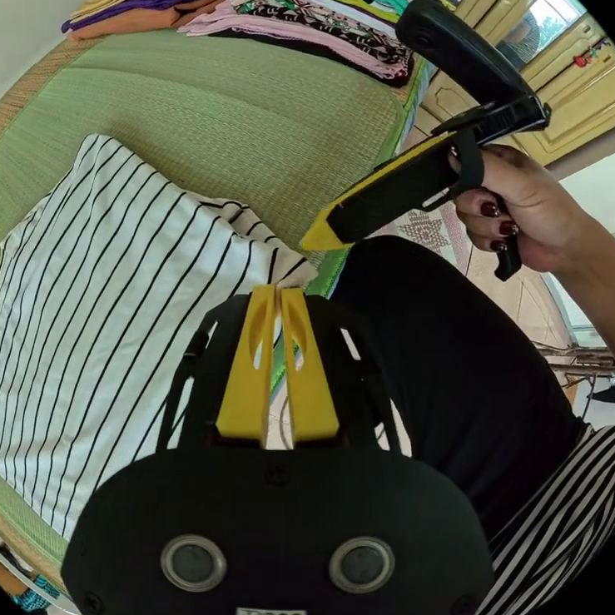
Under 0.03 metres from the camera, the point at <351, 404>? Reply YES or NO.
NO
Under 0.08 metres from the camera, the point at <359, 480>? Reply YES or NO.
YES
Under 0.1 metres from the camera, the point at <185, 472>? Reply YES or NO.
YES
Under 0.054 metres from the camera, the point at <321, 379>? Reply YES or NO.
NO
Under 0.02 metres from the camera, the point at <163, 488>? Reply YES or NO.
NO
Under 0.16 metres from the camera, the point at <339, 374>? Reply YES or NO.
YES
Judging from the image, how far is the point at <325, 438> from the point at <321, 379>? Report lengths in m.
approx. 0.021 metres
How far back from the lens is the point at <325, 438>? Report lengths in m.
approx. 0.065 metres
